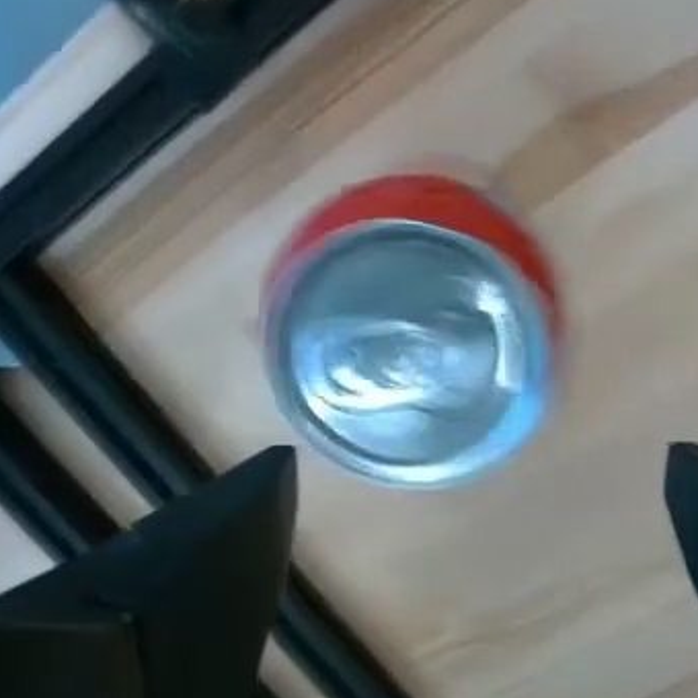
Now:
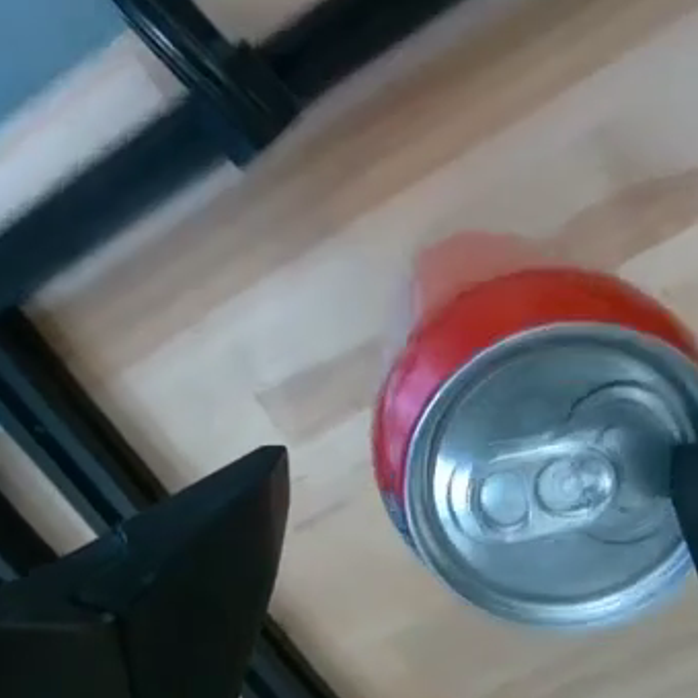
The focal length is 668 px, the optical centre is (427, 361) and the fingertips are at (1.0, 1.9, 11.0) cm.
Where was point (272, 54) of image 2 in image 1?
out of view
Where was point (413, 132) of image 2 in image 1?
[365, 68]
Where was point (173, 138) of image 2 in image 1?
[146, 88]
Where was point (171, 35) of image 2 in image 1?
[143, 0]
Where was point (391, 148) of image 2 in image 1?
[345, 85]
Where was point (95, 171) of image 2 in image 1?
[80, 122]
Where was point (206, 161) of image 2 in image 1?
[178, 107]
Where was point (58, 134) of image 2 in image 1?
[55, 94]
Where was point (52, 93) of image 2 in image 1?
[50, 62]
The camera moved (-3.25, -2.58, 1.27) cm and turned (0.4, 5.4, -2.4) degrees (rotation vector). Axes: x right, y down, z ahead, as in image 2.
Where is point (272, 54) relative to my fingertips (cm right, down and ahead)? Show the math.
Match in image 1: out of view, so can't triangulate
Depth by eye ≈ 18.3 cm
Right of the camera = (x − centre x) × depth / focal length = (272 − 427) × 18.3 / 668 = -4.2 cm
Down from the camera = (y − centre y) × depth / focal length = (54 − 361) × 18.3 / 668 = -8.4 cm
From the fingertips = (right, down, depth) − fingertips = (-4.2, -8.4, 18.3) − (1.0, 1.9, 11.0) = (-5.2, -10.3, 7.3) cm
Between the fingers? no
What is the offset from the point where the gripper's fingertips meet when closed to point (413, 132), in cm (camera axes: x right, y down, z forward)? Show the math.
Match in image 1: (365, 68)
Lens distortion: small
With the camera's turn undone = (365, 68) rotated by (-0.4, -5.4, 2.4) degrees = (313, 66)
Shift in x = 313 − 413 = -100 px
Pixels from centre = 313 − 427 = -114 px
Depth = (focal length × move right − pixels from centre × move ahead) / shift = (668 × (-3.25) − (-114) × 1.27) / (-100) = (-2171 − (-144.78)) / (-100) = -2026.22 / (-100) = 20.3 cm
Right of the camera = (x − centre x) × depth / focal length = (413 − 427) × 20.3 / 668 = -0.4 cm
Down from the camera = (y − centre y) × depth / focal length = (132 − 361) × 20.3 / 668 = -7.0 cm
From the fingertips = (right, down, depth) − fingertips = (-0.4, -7.0, 20.3) − (1.0, 1.9, 11.0) = (-1.4, -8.9, 9.3) cm
Between the fingers? no
